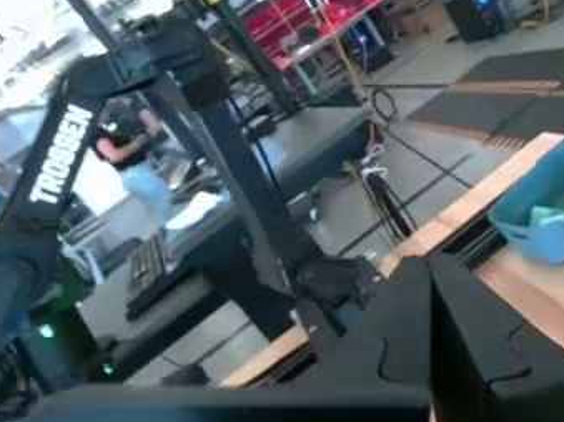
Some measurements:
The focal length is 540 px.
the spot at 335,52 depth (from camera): 445 cm.
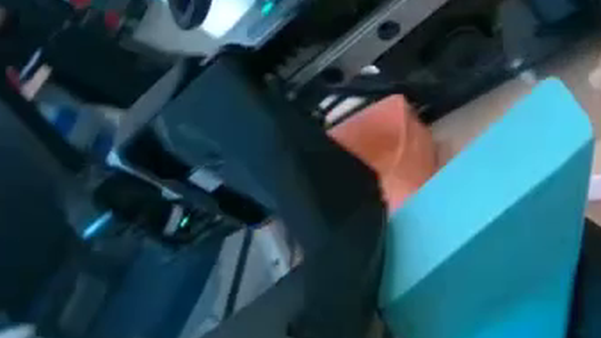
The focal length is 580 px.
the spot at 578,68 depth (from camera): 46 cm.
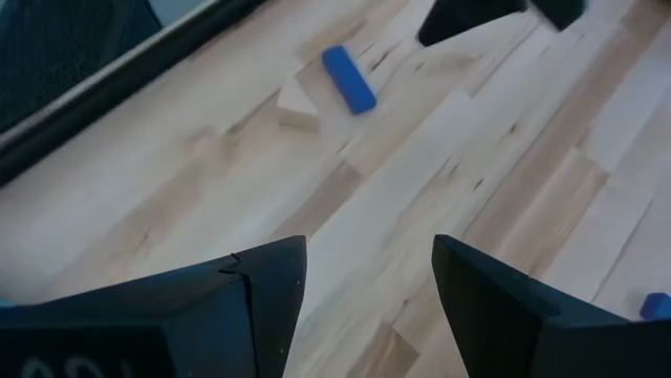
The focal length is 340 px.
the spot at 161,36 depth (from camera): 35 cm.
